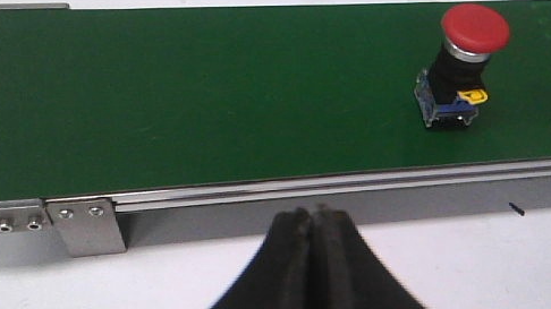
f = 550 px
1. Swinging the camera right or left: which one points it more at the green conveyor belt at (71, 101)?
left
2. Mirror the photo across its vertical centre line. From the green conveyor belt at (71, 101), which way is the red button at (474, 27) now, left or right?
left
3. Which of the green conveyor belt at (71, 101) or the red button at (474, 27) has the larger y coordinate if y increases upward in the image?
the red button
